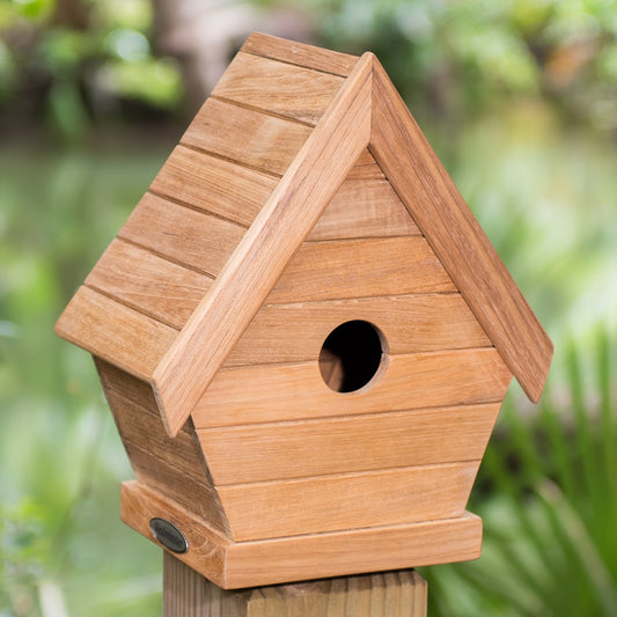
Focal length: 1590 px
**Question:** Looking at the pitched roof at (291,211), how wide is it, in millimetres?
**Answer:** Probably around 204 mm.

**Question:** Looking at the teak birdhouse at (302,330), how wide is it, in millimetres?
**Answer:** Probably around 243 mm.

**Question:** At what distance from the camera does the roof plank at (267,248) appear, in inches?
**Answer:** Close to 29.9 in.

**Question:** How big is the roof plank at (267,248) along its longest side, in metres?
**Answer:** I'd guess 0.199 m.

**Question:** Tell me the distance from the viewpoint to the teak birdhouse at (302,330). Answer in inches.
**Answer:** It's roughly 31.2 in from the lens.

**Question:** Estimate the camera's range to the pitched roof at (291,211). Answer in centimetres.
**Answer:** I'd estimate 76.3 cm.

